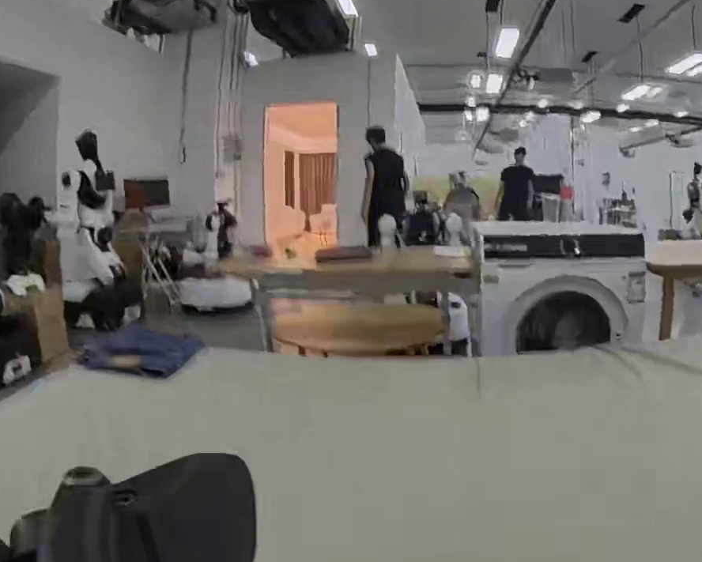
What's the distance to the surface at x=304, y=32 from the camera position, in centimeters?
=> 539.6 centimeters.
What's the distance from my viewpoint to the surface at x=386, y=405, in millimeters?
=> Approximately 857 millimeters.
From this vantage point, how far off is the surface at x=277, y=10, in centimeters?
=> That's 491.7 centimeters.
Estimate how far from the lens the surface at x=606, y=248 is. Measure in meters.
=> Depth: 1.325 meters.
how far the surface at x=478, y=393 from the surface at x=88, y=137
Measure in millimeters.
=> Straight line: 3787 millimeters.
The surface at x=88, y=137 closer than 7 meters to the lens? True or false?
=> true
